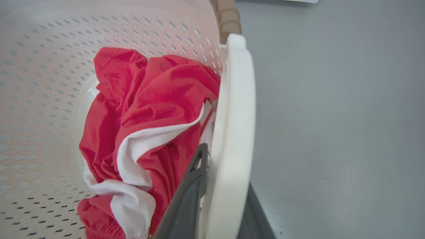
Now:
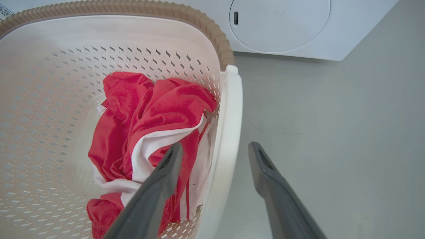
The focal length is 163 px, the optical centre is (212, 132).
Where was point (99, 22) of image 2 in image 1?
out of view
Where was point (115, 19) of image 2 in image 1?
out of view
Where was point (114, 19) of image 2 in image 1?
out of view
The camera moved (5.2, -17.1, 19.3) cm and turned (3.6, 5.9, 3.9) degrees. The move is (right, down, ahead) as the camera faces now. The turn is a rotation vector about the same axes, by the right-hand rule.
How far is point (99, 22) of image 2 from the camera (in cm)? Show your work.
In image 1: out of view, so can't triangulate
Depth ≈ 16.5 cm
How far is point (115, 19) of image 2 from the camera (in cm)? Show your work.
In image 1: out of view, so can't triangulate
Depth ≈ 15.9 cm
